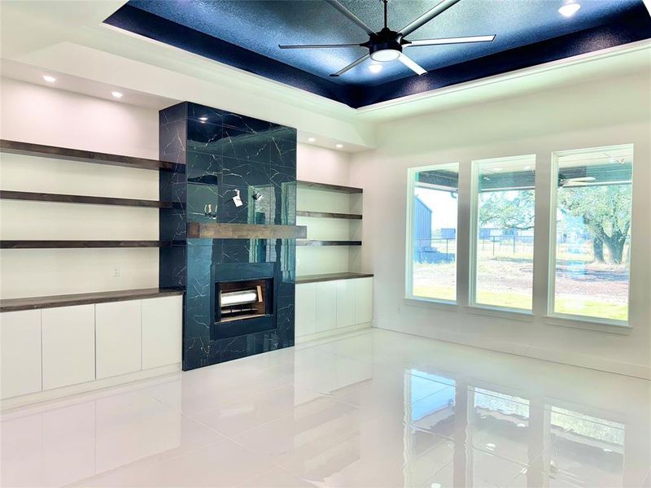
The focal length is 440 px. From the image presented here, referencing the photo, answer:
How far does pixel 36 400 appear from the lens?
3.72 metres

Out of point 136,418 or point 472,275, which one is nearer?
point 136,418

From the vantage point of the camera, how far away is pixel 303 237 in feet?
19.0

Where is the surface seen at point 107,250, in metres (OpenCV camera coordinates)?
(-2.30, 0.07, 4.61)

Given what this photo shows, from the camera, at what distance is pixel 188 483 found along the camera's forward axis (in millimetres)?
2559

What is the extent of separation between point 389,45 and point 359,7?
711 mm

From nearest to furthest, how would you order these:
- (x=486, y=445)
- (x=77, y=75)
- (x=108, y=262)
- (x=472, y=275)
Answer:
(x=486, y=445) < (x=77, y=75) < (x=108, y=262) < (x=472, y=275)

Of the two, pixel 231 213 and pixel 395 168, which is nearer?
pixel 231 213

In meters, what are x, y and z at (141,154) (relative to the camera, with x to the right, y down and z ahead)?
(-2.04, -0.99, 4.84)

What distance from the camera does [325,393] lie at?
13.3 feet

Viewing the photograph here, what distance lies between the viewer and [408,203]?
6602mm

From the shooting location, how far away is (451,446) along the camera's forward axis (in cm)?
306

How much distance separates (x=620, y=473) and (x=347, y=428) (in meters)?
1.77

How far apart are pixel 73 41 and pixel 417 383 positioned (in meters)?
4.49

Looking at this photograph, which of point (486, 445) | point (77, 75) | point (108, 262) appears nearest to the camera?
point (486, 445)

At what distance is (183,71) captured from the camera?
4559 millimetres

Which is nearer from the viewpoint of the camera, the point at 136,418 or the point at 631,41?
the point at 136,418

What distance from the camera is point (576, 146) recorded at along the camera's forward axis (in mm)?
5008

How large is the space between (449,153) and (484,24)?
1.97m

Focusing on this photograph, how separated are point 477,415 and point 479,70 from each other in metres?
3.82

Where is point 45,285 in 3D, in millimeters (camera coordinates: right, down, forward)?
(-2692, 404, 4215)

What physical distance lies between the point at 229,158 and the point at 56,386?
2.80 m

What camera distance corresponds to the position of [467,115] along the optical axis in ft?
19.2
